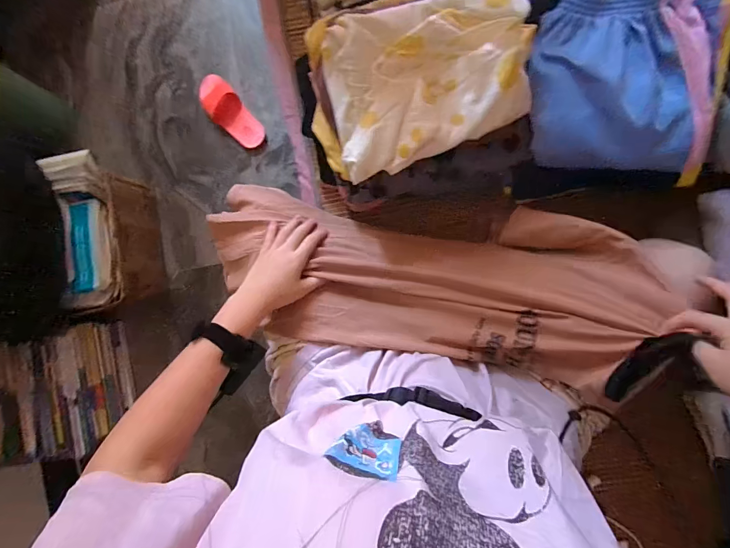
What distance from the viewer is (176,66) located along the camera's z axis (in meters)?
1.033

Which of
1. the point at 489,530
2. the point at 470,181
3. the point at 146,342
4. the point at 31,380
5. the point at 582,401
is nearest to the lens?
the point at 489,530

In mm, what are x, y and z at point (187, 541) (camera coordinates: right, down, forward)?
(-111, 166, 226)

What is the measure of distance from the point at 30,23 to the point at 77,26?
11.1cm

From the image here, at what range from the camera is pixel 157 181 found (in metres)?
1.020

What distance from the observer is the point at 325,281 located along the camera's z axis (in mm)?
498

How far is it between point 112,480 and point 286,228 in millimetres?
344

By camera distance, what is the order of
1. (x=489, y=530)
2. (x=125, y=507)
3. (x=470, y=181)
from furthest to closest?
(x=470, y=181) > (x=125, y=507) > (x=489, y=530)

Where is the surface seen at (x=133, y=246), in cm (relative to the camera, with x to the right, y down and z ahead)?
(-61.0, -7.2, 95.7)

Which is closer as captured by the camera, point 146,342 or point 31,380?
point 31,380

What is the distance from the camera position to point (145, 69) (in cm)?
104.1

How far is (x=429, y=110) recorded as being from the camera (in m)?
0.413

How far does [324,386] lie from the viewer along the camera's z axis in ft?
1.496

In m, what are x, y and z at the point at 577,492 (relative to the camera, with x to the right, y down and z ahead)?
(0.176, 0.180, 0.299)

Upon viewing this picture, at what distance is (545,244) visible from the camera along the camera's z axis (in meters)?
0.501

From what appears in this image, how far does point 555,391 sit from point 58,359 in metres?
1.047

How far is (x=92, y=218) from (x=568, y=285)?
99.3cm

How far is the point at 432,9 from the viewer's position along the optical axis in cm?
41.3

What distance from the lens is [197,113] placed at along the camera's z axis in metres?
1.040

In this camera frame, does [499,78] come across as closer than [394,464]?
No

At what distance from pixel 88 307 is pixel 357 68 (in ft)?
2.654

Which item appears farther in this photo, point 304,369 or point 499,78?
point 304,369

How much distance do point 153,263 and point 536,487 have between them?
105.1 cm
